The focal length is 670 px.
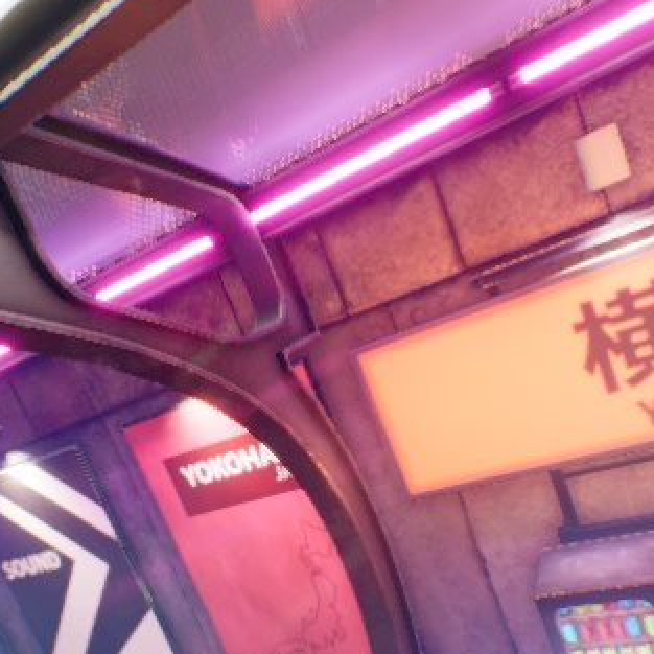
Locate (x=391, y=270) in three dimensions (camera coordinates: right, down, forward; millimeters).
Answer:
(581, -480, 6694)

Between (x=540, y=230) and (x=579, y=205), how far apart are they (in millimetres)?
346

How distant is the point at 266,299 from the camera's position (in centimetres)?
597

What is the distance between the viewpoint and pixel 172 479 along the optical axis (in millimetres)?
7940

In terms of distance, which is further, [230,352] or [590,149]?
[590,149]

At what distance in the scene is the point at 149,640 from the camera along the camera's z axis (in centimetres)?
864

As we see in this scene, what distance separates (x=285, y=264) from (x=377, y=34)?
2.08 meters

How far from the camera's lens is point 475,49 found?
244 inches

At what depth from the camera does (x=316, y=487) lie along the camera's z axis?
5638 mm

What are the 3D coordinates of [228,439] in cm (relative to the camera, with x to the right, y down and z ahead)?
(-115, 133, 755)

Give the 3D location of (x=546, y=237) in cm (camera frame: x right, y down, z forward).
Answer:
(184, -70, 620)

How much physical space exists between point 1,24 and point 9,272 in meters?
1.09

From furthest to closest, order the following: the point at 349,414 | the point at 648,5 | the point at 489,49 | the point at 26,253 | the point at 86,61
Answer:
the point at 349,414, the point at 489,49, the point at 648,5, the point at 26,253, the point at 86,61

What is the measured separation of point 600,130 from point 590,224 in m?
0.83

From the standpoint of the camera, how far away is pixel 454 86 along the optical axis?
17.5ft

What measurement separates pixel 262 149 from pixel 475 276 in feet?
7.97

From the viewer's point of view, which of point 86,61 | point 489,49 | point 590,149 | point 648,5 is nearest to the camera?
point 86,61

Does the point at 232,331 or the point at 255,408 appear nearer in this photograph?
the point at 255,408

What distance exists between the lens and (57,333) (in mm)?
3419

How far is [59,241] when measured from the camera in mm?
8023

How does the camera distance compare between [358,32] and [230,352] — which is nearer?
[230,352]

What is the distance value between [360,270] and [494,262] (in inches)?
48.6

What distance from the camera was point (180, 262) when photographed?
6.37 metres
